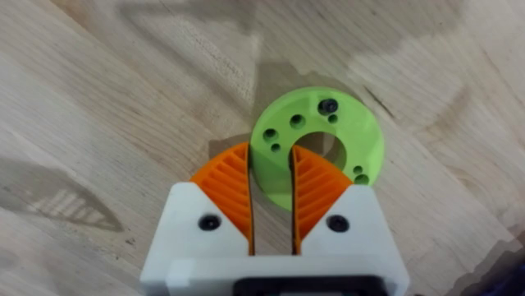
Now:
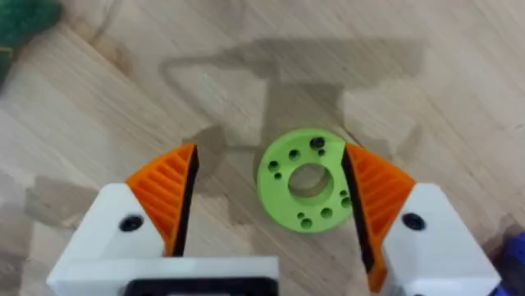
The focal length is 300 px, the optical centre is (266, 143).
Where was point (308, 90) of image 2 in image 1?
[323, 42]
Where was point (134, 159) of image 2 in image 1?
[105, 133]
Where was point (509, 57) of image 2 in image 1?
out of view
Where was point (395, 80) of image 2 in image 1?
[441, 26]
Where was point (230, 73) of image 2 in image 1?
[219, 19]
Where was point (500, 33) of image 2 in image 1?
out of view
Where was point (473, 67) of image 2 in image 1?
out of view
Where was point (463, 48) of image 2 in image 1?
out of view
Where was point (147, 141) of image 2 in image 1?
[118, 112]
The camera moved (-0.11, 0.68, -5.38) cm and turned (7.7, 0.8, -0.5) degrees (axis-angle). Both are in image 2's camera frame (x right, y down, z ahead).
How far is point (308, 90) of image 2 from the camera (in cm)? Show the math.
Match in image 1: (323, 42)
Lens distortion: small
Without the rotation = (323, 42) rotated by (-7.7, -0.8, 0.5) degrees = (317, 86)
Disparity in x = 317 - 308 = 9 px, too small to triangulate
Depth: about 24.9 cm
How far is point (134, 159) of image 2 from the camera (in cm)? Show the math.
Match in image 1: (105, 133)
Lens distortion: small
Without the rotation = (105, 133) rotated by (-7.7, -0.8, 0.5) degrees = (99, 172)
Disparity in x = 99 - 134 = -35 px
Pixels from centre = 99 - 266 = -167 px
Depth = (focal length * move right - pixels from centre * move ahead) / disparity = (300 * (-0.11) - (-167) * (-5.38)) / (-35) = (-33 - 898.46) / (-35) = -931.46 / (-35) = 26.6 cm
